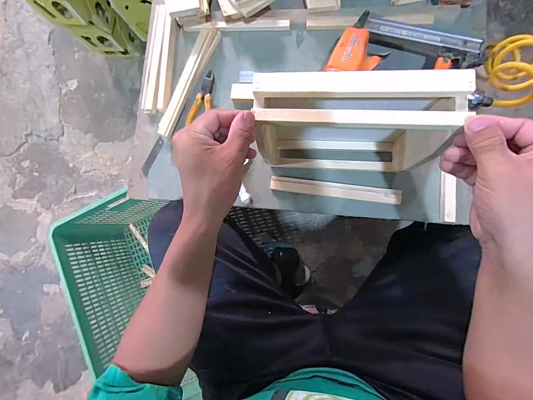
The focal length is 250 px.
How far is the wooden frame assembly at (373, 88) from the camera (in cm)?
36.9
